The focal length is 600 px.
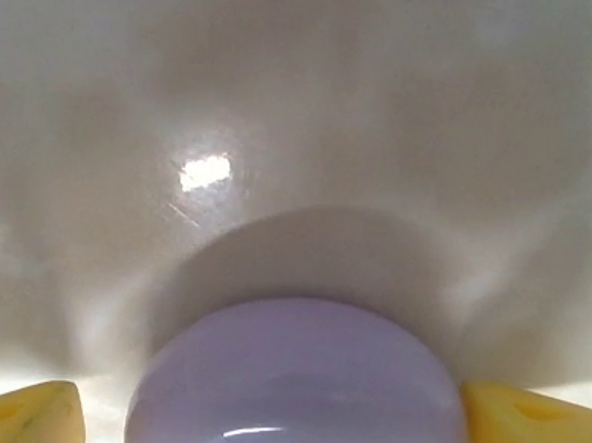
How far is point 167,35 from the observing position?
6.5cm

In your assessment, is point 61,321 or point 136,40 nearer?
point 136,40

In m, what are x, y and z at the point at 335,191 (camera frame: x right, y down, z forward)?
(0.005, -0.004, 0.077)

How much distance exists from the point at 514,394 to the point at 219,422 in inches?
1.62

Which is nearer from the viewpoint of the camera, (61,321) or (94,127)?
(94,127)

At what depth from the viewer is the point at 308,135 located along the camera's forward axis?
72 millimetres

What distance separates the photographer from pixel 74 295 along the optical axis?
88 millimetres

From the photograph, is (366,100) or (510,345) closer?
(366,100)

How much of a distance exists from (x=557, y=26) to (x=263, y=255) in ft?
0.15

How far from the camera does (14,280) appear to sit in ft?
0.28

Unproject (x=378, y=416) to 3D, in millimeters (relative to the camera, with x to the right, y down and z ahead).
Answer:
(10, 25, 80)

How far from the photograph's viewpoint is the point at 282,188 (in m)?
0.08

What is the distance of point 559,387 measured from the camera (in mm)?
99

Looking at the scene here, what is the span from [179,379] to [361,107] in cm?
4.3

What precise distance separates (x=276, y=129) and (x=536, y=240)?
38 millimetres

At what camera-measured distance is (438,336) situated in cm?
9.3

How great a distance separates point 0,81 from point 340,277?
0.05 metres

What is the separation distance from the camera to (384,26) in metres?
0.06

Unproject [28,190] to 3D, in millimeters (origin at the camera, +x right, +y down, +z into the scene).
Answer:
(-35, -4, 77)

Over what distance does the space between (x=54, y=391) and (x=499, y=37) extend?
0.07 meters

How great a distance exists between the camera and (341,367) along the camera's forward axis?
0.260 feet
